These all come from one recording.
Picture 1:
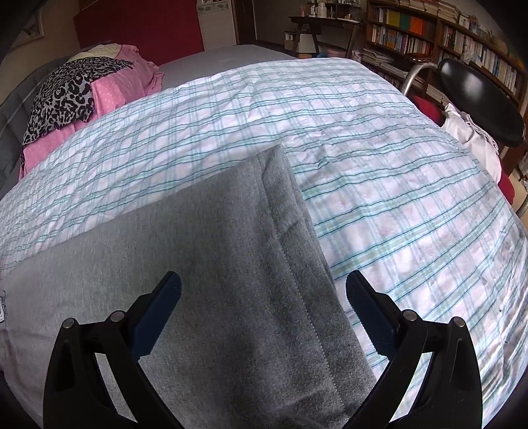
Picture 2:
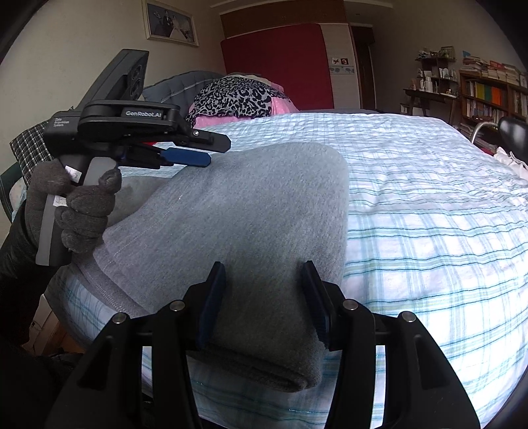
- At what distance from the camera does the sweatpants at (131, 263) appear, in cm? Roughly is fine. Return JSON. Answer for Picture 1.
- {"value_cm": 15}
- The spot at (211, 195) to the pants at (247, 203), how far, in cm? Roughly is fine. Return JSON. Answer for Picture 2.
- {"value_cm": 4}
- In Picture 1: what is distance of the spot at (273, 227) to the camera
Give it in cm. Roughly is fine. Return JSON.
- {"value_cm": 14}
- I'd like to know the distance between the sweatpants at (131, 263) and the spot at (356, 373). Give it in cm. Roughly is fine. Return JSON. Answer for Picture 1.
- {"value_cm": 18}
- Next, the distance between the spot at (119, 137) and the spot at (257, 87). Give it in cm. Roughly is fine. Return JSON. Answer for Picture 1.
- {"value_cm": 25}
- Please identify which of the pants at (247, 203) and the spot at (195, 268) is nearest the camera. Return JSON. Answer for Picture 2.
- {"value": "spot at (195, 268)"}
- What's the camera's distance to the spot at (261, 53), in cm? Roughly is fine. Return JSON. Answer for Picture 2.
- {"value_cm": 272}
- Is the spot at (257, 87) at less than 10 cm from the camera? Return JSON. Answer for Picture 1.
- {"value": false}
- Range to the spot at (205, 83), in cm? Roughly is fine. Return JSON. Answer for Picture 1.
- {"value_cm": 31}
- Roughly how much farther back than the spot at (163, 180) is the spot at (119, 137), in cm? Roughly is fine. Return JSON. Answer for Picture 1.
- {"value_cm": 6}
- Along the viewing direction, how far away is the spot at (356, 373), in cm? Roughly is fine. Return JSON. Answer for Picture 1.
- {"value_cm": 8}
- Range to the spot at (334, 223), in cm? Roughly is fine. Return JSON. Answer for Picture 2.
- {"value_cm": 15}
